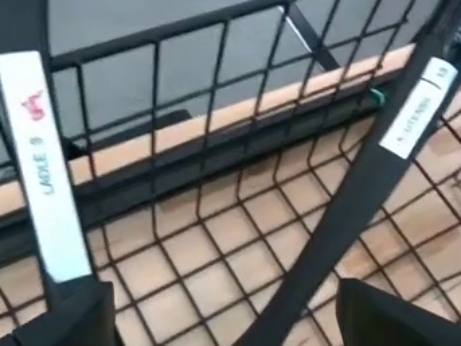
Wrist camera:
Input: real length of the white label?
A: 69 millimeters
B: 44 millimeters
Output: A
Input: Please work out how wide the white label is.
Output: 13 millimeters
